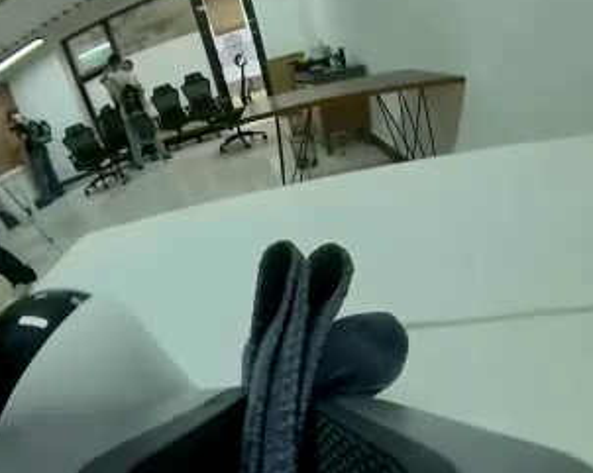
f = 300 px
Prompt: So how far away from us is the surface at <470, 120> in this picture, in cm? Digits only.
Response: 117.0

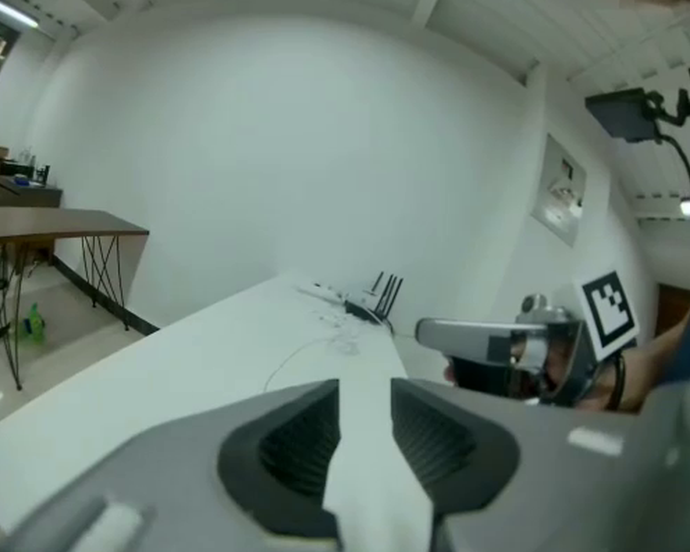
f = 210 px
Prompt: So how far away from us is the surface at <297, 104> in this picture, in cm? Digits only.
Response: 96.7

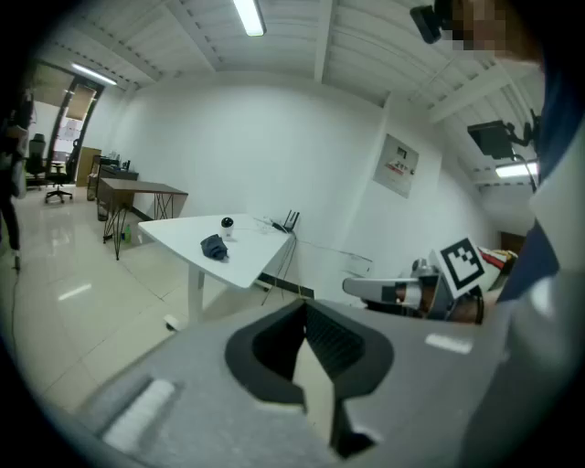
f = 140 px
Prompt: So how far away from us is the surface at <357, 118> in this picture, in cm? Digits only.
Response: 120.3

